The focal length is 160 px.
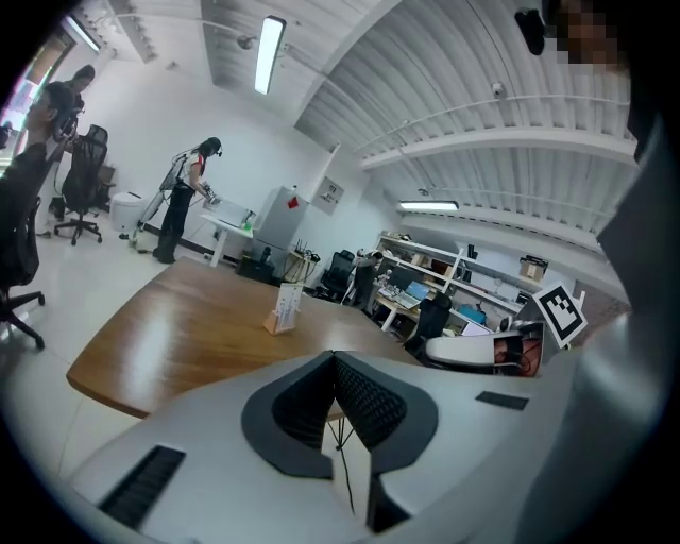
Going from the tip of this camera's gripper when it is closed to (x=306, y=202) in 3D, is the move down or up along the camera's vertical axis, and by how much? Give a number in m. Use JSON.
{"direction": "up", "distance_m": 1.065}

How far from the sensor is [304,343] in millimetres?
437

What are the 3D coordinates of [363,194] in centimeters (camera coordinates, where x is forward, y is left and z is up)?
(327.6, -57.5, 159.2)

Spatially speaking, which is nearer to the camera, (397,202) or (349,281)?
(349,281)

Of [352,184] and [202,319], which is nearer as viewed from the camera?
[202,319]

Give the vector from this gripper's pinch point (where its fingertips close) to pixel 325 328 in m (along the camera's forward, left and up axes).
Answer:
(0.478, 0.052, -0.177)

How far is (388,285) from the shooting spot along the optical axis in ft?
9.231

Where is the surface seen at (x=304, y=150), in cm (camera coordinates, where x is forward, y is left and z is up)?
(251.5, 59.9, 215.5)

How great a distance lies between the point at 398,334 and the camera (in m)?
2.607

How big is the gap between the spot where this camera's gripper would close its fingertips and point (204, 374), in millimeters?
280

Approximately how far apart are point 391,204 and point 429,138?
7.287 feet

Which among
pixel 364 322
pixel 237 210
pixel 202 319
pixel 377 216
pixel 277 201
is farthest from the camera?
pixel 377 216

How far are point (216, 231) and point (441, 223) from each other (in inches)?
179.54

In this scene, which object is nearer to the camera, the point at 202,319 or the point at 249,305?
the point at 202,319

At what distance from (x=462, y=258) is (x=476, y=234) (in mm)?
989

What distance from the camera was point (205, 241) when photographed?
2.208m

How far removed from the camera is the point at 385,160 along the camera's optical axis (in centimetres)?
235.7

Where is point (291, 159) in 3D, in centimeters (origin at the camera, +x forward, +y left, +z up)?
(246.8, 80.5, 191.8)

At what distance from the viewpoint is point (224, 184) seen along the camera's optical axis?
208.9 centimetres

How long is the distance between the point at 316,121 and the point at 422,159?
1.915m

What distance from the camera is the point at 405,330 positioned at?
2.620m

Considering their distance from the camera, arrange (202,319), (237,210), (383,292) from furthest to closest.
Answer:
(383,292)
(237,210)
(202,319)

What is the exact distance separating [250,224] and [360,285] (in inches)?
63.52

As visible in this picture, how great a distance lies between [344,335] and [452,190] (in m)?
3.180

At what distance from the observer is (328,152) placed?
2.732 metres

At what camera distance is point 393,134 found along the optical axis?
73.75 inches

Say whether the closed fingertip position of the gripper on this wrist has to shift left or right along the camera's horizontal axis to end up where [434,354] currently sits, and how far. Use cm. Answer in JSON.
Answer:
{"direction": "right", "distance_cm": 9.2}
